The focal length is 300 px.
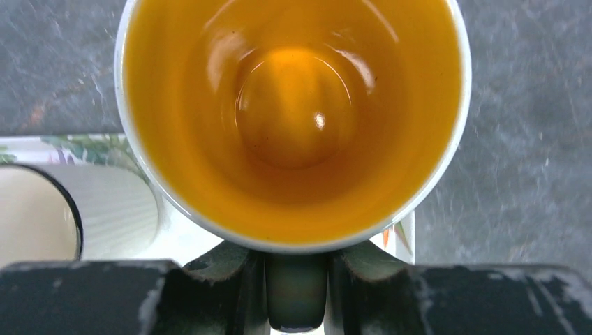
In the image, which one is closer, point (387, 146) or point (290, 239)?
point (290, 239)

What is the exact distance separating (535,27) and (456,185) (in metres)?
0.15

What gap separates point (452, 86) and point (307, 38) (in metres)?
0.08

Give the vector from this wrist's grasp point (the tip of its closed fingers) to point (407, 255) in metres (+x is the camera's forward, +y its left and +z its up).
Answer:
(0.110, -0.094, -0.056)

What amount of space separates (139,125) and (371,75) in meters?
0.09

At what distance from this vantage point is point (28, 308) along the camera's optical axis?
1.24 inches

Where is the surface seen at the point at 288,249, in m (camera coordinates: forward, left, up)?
(0.081, 0.003, -0.022)

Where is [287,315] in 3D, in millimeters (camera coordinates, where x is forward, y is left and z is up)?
(97, 4, -47)

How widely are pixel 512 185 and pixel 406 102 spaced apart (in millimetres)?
220

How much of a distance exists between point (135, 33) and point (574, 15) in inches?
13.66

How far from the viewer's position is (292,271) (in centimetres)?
9.6

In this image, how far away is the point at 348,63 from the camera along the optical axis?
0.464 feet

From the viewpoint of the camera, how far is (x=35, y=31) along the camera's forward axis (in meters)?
0.27

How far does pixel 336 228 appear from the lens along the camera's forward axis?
88 mm

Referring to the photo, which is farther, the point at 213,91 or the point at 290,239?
the point at 213,91

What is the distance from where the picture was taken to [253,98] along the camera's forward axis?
15.6 centimetres

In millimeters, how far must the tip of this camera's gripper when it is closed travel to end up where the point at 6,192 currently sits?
151

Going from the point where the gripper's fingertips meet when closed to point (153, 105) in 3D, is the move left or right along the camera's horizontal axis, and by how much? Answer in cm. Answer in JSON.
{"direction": "left", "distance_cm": 4.3}

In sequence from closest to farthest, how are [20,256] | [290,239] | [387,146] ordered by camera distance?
[290,239]
[387,146]
[20,256]

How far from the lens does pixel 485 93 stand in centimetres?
26.3

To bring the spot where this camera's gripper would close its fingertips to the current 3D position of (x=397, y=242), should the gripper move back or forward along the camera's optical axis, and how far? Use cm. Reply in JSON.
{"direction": "forward", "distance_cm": 11.2}

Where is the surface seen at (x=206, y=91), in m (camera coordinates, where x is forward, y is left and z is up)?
(0.126, 0.039, 0.032)

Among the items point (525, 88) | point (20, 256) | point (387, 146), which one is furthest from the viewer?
point (525, 88)

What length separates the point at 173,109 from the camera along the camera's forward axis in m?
0.10

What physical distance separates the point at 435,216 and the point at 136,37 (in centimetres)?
26.0

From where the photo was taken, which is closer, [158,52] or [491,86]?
[158,52]

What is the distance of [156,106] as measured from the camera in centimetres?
9.4
